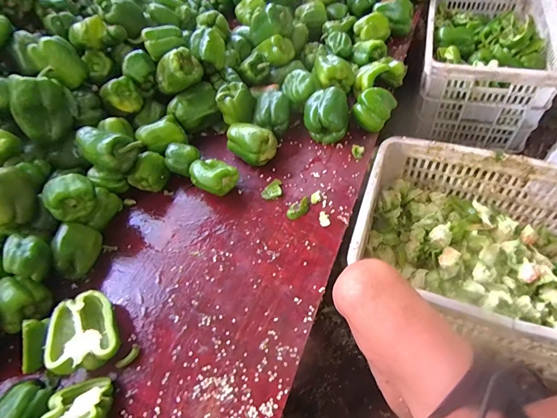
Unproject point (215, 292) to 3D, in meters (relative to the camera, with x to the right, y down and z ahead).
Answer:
(-0.105, 0.143, 0.595)

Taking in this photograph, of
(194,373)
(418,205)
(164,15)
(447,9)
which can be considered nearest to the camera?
(194,373)

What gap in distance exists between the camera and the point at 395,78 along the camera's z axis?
2.737 feet

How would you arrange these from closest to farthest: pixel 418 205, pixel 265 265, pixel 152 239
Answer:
pixel 265 265 < pixel 152 239 < pixel 418 205

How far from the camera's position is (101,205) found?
687 mm

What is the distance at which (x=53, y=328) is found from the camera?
54.8 cm

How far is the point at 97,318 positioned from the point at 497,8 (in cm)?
141.8

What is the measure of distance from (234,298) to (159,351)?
136 mm

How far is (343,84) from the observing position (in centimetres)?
79.6

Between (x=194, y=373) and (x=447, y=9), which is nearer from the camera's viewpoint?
(x=194, y=373)

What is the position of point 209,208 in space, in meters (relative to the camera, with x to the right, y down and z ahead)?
(-0.135, -0.002, 0.702)

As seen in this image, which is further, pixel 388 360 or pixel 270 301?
pixel 270 301

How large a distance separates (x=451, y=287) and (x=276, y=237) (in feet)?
1.278

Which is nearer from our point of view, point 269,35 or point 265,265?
point 265,265

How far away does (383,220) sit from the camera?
783mm

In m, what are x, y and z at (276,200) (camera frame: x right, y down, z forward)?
(-0.002, -0.017, 0.689)

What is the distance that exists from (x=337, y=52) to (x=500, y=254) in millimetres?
628

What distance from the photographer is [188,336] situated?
560 millimetres

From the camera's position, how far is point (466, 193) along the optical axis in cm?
77.0

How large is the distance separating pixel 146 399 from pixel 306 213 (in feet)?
1.292

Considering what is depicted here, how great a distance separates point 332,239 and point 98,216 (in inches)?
17.63

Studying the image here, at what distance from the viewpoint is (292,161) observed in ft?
2.445

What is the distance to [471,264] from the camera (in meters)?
0.704
